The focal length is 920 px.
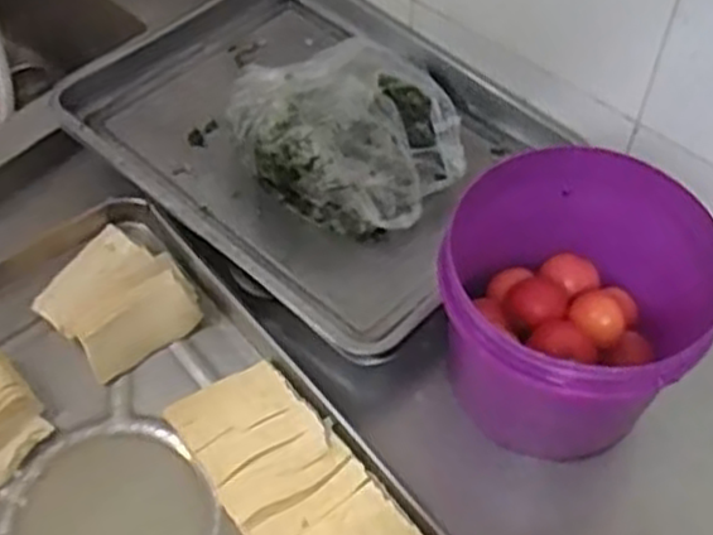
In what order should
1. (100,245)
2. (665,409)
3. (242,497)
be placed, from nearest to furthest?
(242,497) < (665,409) < (100,245)

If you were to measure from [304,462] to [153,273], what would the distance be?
0.254 meters

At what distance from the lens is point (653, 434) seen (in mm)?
844

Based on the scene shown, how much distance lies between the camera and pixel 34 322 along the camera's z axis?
914 millimetres

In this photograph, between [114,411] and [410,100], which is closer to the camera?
[114,411]

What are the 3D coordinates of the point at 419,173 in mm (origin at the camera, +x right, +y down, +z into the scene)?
(65, -97, 941)

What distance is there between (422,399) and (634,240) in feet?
0.847

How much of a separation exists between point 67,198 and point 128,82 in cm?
14.8

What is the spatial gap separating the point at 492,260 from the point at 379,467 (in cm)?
22.6

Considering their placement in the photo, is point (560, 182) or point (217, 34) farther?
point (217, 34)

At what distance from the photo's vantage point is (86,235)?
37.64 inches

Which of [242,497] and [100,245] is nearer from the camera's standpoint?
[242,497]

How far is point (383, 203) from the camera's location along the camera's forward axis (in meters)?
0.938

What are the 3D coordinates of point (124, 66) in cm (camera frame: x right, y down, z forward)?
(-26.4, -22.9, 104.9)

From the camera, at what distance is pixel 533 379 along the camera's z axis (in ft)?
2.333

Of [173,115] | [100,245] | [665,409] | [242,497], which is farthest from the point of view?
[173,115]

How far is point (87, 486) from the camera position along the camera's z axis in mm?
834

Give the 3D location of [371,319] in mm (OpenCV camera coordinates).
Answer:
(15, 52, 905)

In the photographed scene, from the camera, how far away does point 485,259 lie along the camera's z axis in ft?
2.879

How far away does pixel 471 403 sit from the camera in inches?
31.24

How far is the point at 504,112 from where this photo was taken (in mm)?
1031

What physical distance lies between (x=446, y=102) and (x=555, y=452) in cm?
38.9

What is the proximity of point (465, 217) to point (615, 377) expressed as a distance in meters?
0.200
